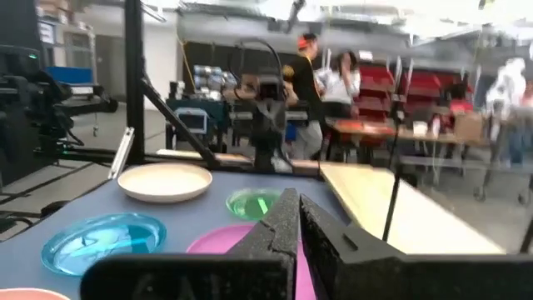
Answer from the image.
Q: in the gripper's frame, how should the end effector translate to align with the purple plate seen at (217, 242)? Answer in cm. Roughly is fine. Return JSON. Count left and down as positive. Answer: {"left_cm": 9, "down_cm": 21}
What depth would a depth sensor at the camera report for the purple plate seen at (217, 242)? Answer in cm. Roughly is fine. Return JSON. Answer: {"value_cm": 41}
